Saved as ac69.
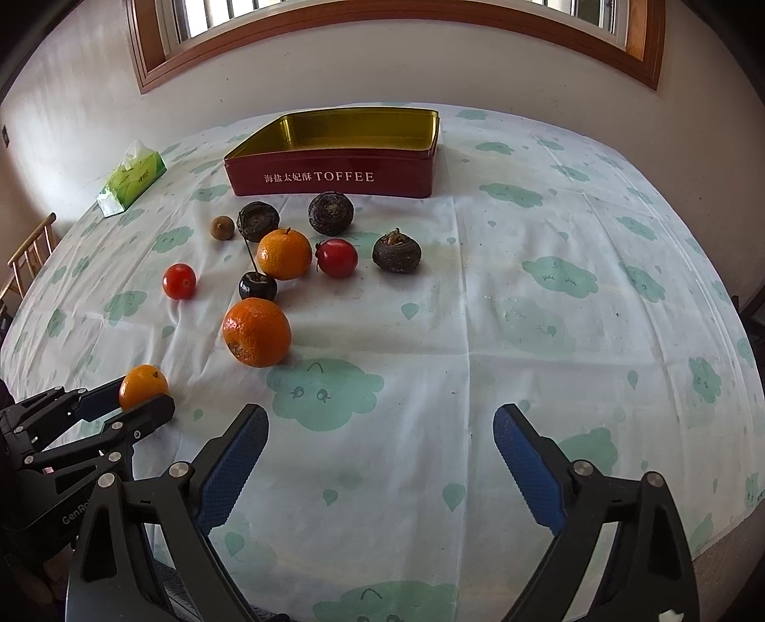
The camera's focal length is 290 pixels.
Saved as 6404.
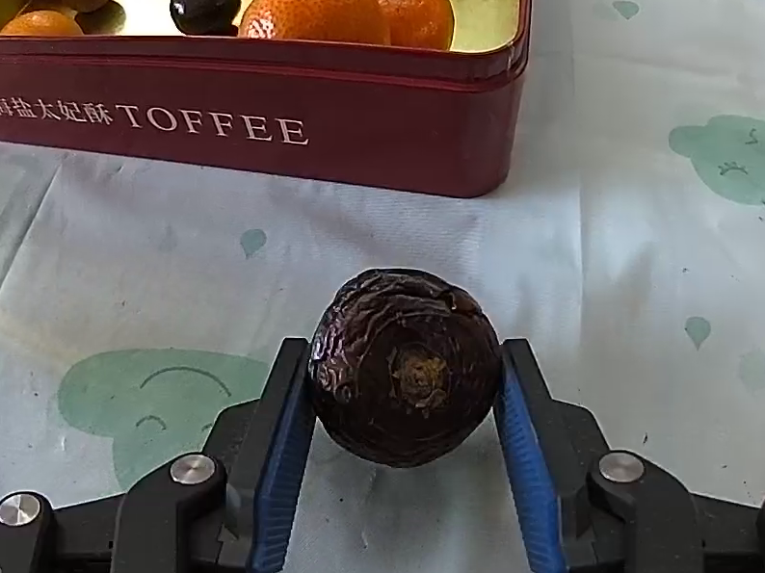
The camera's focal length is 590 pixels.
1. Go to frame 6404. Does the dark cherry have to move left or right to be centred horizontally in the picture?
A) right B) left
A
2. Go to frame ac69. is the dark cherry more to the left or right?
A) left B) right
A
